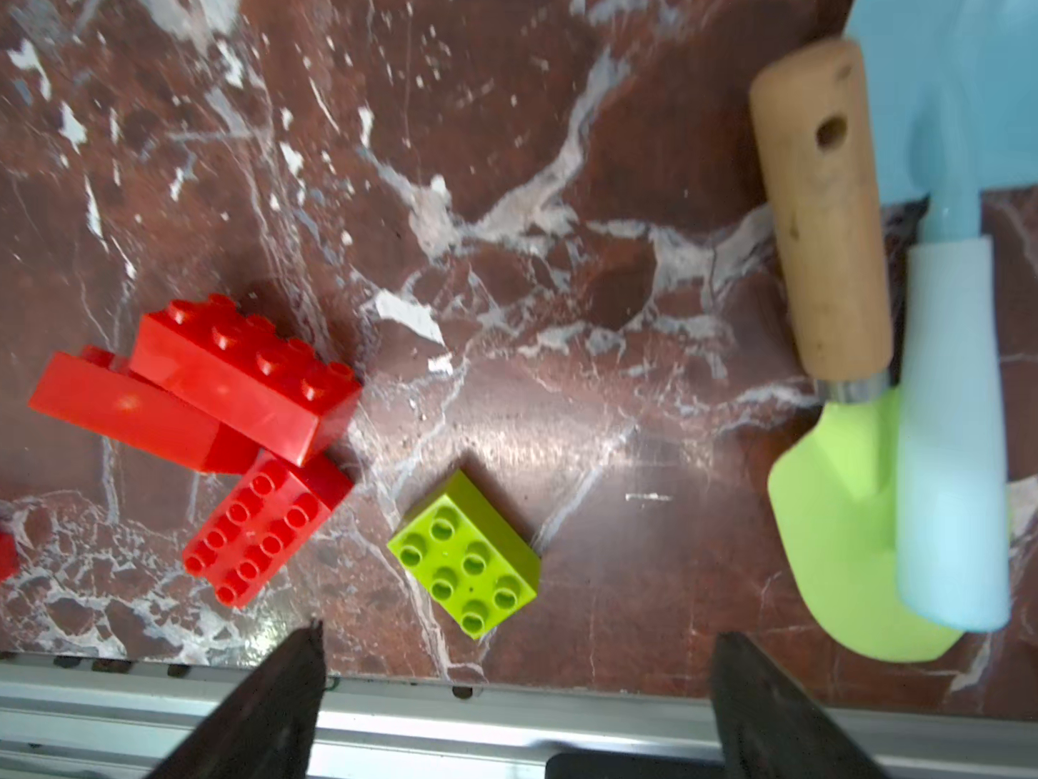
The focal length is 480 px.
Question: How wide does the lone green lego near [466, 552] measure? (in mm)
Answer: Approximately 49 millimetres

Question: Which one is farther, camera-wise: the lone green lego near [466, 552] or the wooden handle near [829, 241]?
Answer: The lone green lego

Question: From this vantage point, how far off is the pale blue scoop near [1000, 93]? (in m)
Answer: Approximately 0.124 metres

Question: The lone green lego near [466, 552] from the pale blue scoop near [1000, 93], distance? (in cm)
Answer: Approximately 19.4 centimetres

